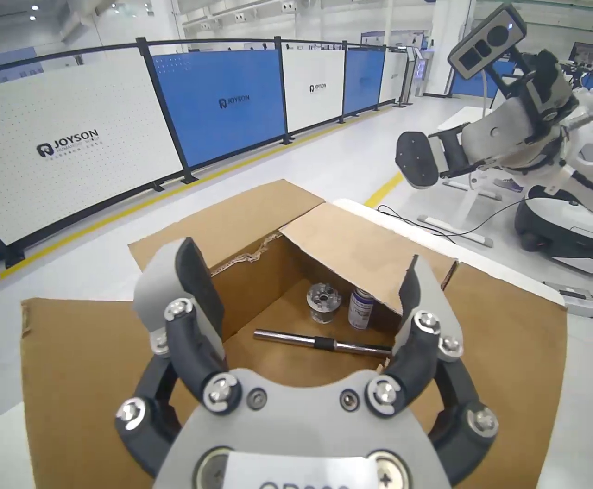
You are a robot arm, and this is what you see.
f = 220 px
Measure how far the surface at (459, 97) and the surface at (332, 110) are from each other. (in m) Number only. 4.83
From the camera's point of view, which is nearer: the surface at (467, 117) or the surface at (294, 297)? surface at (294, 297)
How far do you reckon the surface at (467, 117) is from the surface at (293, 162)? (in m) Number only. 1.73
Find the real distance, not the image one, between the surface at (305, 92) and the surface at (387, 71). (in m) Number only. 2.72
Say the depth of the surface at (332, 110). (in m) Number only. 3.69
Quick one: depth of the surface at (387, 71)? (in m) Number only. 4.51
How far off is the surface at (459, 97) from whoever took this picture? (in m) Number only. 5.86
